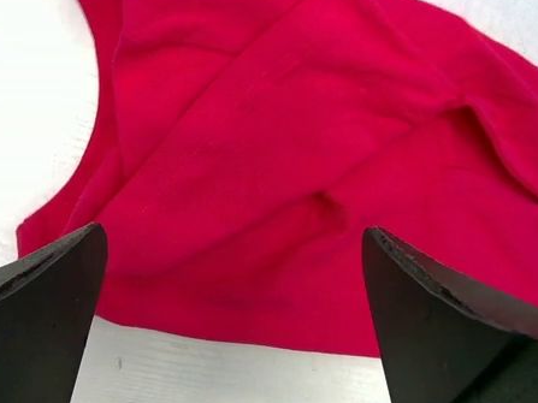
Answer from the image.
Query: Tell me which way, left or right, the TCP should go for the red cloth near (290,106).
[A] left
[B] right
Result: B
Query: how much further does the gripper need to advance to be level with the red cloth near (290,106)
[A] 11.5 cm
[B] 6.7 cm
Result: A
